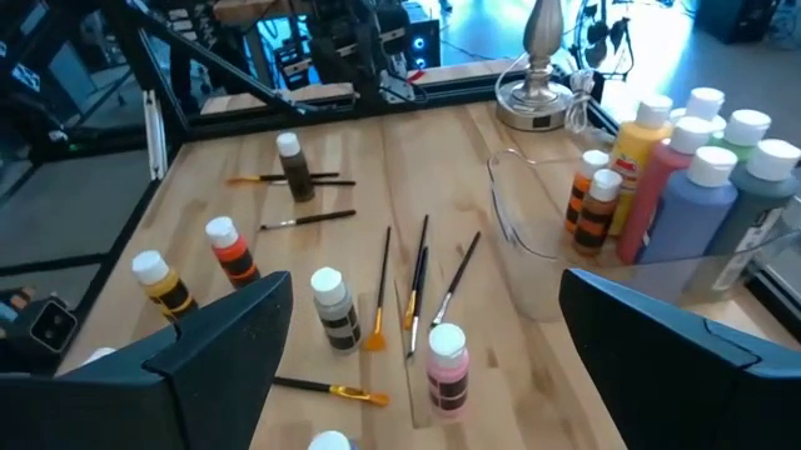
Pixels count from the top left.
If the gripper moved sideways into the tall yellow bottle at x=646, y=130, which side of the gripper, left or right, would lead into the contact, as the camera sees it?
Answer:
right
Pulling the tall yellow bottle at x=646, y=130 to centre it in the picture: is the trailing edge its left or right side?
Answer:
right
